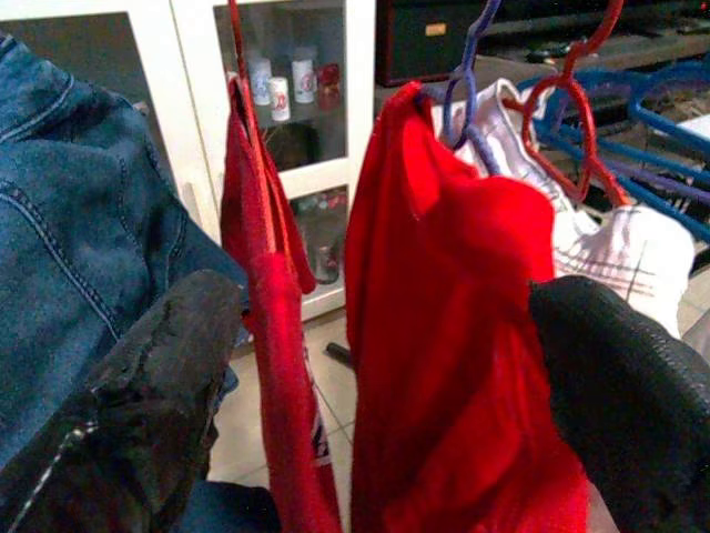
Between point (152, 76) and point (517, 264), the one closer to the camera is point (517, 264).
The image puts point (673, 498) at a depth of 6.1 cm.
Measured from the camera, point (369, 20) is 82.0 cm away.
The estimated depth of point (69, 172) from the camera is 22.6 cm.
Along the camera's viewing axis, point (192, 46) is 70.9 cm out.
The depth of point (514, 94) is 28.4 cm.
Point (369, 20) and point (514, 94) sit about 63.7 cm from each other.
